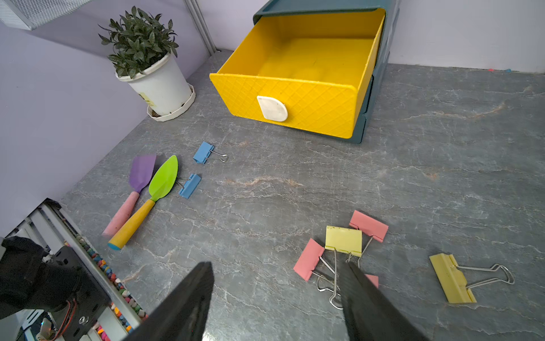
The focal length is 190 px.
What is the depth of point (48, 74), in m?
0.45
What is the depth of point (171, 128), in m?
0.57
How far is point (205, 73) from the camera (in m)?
0.71
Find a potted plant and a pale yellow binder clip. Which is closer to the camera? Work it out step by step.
Potted plant: pixel (144, 45), depth ~ 47.4 cm
Pale yellow binder clip: pixel (453, 281), depth ~ 23.5 cm
Depths: 23.5 < 47.4
Closer to the camera: pale yellow binder clip
